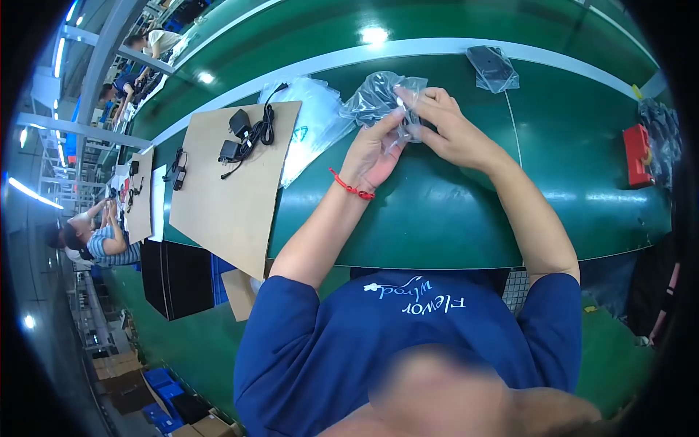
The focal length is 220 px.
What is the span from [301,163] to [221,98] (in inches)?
15.47

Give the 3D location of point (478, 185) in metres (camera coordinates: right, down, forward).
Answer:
(0.210, -0.044, 0.317)

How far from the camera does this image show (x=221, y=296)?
120.7cm

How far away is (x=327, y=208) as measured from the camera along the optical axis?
0.310m

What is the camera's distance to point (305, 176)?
41.3 cm

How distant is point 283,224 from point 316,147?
0.534 ft

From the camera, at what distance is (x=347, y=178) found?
0.299 metres

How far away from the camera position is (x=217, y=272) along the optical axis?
1184 millimetres

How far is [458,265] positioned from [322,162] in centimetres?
29.6

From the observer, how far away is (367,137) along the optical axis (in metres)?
0.282

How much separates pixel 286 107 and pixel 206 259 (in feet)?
3.583

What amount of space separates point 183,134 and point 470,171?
84.3cm

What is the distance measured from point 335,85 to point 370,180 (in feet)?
0.784

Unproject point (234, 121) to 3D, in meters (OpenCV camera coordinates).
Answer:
(-0.272, -0.217, 0.452)

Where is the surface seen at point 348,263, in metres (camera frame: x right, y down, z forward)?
(0.000, 0.085, 0.366)

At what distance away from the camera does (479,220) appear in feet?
1.023

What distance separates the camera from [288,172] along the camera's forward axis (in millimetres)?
419

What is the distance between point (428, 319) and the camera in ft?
0.747
